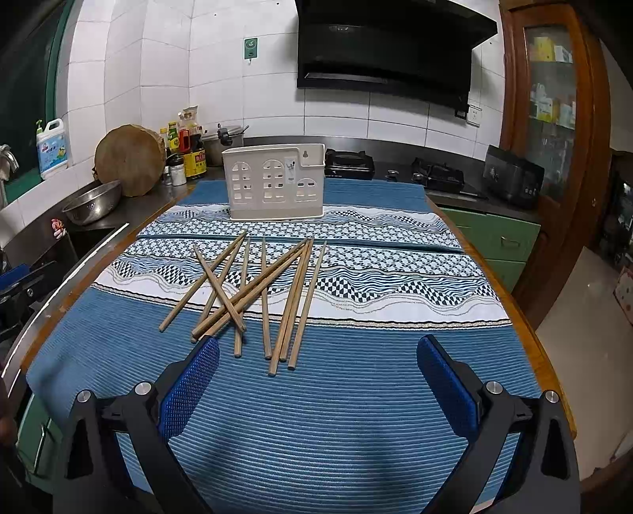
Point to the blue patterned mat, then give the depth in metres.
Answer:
(348, 399), 0.193 metres

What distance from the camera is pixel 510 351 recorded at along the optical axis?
21.4cm

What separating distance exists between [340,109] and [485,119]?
870 millimetres

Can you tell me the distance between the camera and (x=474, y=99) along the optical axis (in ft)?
2.954

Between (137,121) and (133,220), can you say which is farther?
(137,121)

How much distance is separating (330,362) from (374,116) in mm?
1244

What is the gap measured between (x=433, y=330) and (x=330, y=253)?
19.4 centimetres

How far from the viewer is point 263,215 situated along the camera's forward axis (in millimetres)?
469

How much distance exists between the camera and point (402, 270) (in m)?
0.346

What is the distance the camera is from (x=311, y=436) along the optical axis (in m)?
0.164

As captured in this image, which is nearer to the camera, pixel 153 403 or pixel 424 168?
pixel 153 403

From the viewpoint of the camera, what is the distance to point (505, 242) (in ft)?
2.752

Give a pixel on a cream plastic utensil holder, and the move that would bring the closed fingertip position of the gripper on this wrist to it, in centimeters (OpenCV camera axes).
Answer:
[274, 181], offset (-7.8, -20.0, 30.0)

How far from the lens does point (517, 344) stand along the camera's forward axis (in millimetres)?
221

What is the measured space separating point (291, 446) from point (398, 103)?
1.384 m

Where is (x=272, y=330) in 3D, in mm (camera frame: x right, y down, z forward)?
(-47, 67, 258)

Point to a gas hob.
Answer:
[437,176]

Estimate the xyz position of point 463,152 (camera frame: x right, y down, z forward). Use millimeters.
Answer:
(857, -676, 1102)

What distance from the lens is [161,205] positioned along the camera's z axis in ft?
2.116

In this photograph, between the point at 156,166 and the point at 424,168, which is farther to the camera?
the point at 424,168
